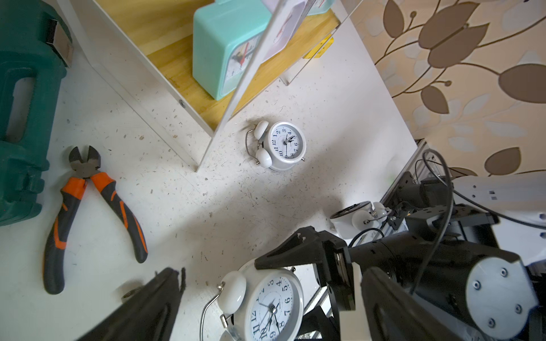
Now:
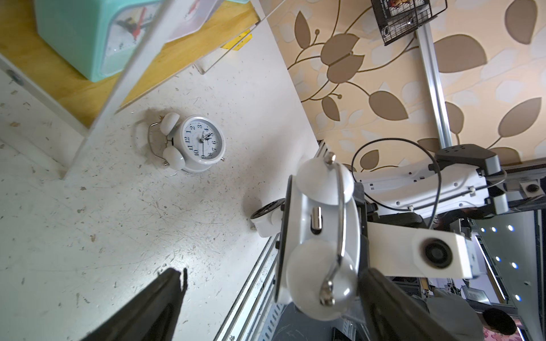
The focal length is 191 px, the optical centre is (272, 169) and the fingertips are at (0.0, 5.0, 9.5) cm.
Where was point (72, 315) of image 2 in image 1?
[197, 266]
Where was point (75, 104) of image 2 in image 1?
[207, 116]
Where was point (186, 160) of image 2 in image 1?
[273, 159]
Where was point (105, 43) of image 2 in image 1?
[225, 73]
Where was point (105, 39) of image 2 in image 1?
[225, 71]
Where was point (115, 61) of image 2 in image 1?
[230, 84]
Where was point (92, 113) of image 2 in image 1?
[216, 121]
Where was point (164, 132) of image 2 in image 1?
[257, 137]
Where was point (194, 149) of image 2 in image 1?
[279, 150]
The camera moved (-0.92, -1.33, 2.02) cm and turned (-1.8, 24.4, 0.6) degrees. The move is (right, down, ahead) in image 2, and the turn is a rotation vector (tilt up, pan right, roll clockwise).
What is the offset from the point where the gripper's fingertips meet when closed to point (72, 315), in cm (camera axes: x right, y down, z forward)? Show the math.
In image 1: (197, 266)
Lens distortion: small
Without the rotation = (197, 266) rotated by (1.8, -24.4, -0.6) degrees = (80, 290)
Disparity in y = 290 − 315 = -25 px
Pixels from centre = 290 − 169 = 121 px
Depth = (focal length × move down − pixels from centre × move ahead) ÷ disparity = (191 × (-1.33) − 121 × 2.02) ÷ (-25) = (-254.03 − 244.42) ÷ (-25) = -498.45 ÷ (-25) = 19.9 cm
Right of the camera ≈ -20.9 cm
Down from the camera ≈ 14.3 cm
Offset = (right, down, depth) − fingertips = (-20.9, 14.3, 19.9) − (0.0, 5.0, 9.5) = (-20.9, 9.3, 10.4) cm
If I closed now, would that point be between the fingertips? no
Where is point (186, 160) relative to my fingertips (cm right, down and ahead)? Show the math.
In image 1: (273, 159)
Lens distortion: small
Without the rotation = (273, 159) rotated by (1.8, -24.4, -0.6) degrees = (186, 152)
Disparity in y = 152 − 160 = -8 px, too small to triangulate
Depth ≈ 29.2 cm
Right of the camera = (x − centre x) × depth ÷ focal length = (186 − 272) × 29.2 ÷ 191 = -13.1 cm
Down from the camera = (y − centre y) × depth ÷ focal length = (160 − 169) × 29.2 ÷ 191 = -1.4 cm
Offset = (right, down, depth) − fingertips = (-13.1, -1.4, 29.2) − (0.0, 5.0, 9.5) = (-13.1, -6.4, 19.7) cm
If I closed now, would that point be between the fingertips? no
